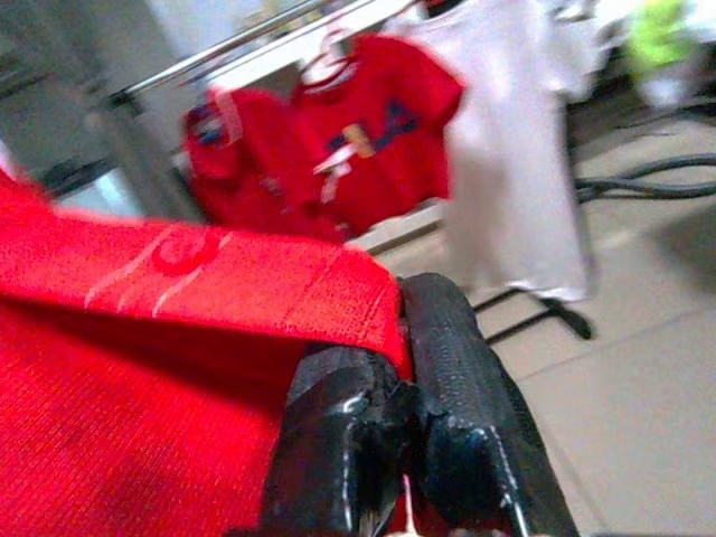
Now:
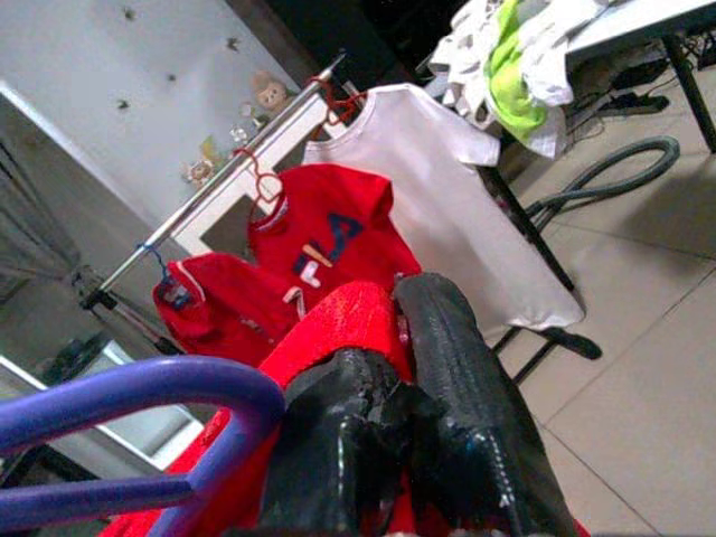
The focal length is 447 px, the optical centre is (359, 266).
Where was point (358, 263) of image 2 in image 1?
[399, 162]
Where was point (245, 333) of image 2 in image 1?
[262, 194]
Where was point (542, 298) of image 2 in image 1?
[556, 268]
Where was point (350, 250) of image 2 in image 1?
[396, 145]
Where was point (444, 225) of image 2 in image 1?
[497, 158]
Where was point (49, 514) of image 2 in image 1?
on the gripper
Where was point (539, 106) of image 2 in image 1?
[684, 40]
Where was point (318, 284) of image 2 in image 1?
[349, 170]
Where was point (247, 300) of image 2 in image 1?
[278, 156]
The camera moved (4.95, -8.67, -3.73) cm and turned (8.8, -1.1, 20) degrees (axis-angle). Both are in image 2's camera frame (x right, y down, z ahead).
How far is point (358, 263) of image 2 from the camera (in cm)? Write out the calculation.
Match in image 1: (399, 162)
Lens distortion: small
Corrected for the turn = (399, 162) rotated by (-8.8, 1.1, -20) degrees = (381, 222)
Shift in y = 222 - 263 = -41 px
Pixels from centre = 222 - 266 = -44 px
Depth = (focal length × move down - pixels from centre × move ahead) / shift = (447 × (-8.67) - (-44) × (-3.73)) / (-41) = (-3875.49 - 164.12) / (-41) = -4039.61 / (-41) = 98.5 cm
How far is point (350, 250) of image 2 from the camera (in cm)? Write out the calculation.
Match in image 1: (396, 145)
Lens distortion: small
Corrected for the turn = (396, 145) rotated by (-8.8, 1.1, -20) degrees = (373, 208)
Shift in y = 208 - 250 = -42 px
Pixels from centre = 208 - 266 = -58 px
Depth = (focal length × move down - pixels from centre × move ahead) / shift = (447 × (-8.67) - (-58) × (-3.73)) / (-42) = (-3875.49 - 216.34) / (-42) = -4091.83 / (-42) = 97.4 cm
